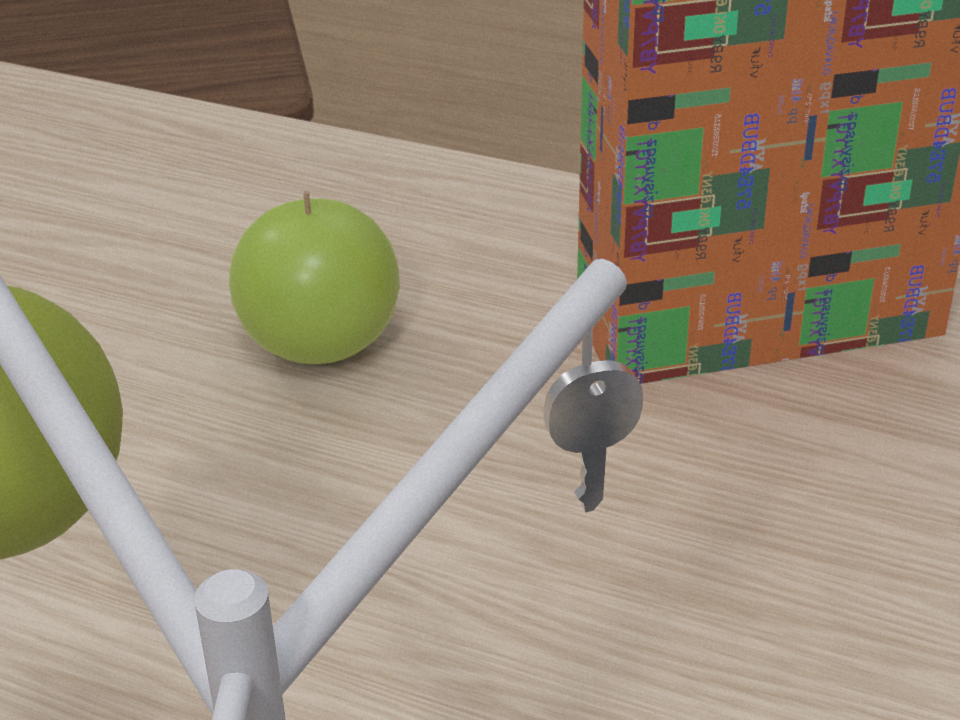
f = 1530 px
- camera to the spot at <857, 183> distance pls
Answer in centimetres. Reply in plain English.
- The camera is 62.6 centimetres from the spot at <857, 183>.
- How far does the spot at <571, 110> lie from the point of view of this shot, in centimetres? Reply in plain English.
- Depth: 237.7 centimetres.
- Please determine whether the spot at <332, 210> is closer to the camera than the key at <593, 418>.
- no
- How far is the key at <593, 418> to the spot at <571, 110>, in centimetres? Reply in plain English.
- roughly 207.7 centimetres
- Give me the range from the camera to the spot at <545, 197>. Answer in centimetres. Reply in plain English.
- Roughly 79.3 centimetres.
